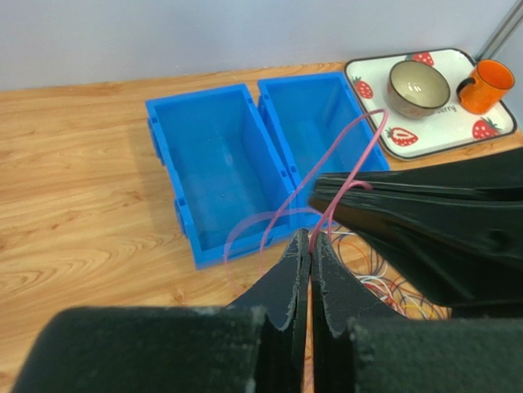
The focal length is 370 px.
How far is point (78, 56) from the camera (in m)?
0.598
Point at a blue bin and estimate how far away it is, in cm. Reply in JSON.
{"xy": [215, 147], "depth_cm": 63.8}
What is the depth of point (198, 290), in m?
0.529
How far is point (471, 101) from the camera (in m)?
0.796
